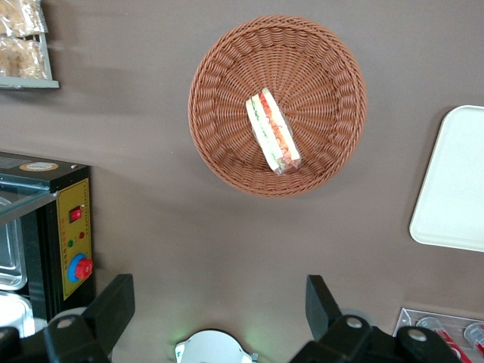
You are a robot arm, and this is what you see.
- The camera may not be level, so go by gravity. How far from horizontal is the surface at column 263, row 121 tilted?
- ~46°
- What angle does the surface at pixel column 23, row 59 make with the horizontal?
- ~15°
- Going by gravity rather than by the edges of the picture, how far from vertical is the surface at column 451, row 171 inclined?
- ~89°
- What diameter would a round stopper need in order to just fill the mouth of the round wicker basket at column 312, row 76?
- ~27.7 cm
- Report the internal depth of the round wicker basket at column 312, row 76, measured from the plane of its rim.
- ~4.6 cm
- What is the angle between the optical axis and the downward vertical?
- ~17°
